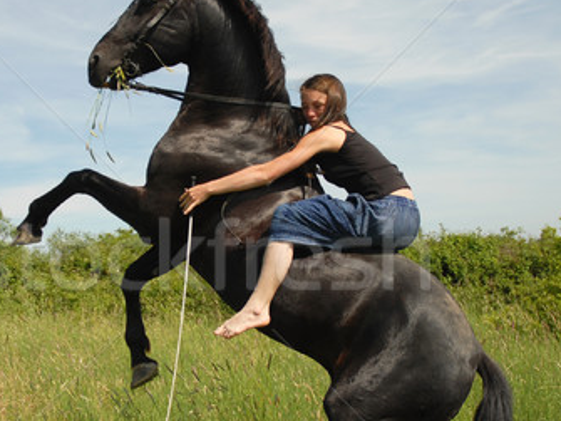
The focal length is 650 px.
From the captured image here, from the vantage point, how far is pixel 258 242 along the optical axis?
3493 mm

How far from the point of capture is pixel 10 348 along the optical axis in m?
7.55

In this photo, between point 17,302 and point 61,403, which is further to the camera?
point 17,302

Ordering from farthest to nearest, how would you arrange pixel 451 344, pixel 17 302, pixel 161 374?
pixel 17 302
pixel 161 374
pixel 451 344

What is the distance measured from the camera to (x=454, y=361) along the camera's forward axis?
128 inches

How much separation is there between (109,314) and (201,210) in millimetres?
7851

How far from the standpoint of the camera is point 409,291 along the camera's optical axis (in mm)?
3304

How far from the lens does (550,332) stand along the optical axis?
8.88 metres

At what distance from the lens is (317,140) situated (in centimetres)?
352

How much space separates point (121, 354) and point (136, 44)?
4464 millimetres

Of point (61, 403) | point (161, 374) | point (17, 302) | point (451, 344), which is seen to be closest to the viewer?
point (451, 344)

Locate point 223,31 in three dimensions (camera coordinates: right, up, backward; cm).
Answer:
(-35, 108, -399)

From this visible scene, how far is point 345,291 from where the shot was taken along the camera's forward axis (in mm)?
3327

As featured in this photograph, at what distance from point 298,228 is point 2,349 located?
5.64 metres

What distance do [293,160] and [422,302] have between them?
0.98 metres

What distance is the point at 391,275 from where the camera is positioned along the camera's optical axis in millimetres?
3354

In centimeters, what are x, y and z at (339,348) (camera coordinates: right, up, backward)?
(30, -71, -337)

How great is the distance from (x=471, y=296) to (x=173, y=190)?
24.9 ft

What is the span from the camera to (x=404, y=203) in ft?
11.4

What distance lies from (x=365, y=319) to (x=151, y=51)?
6.64 ft

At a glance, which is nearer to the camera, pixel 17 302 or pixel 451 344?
pixel 451 344

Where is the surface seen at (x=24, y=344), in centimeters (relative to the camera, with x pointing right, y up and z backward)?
(-312, -163, -751)

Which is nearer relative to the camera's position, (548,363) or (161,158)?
(161,158)
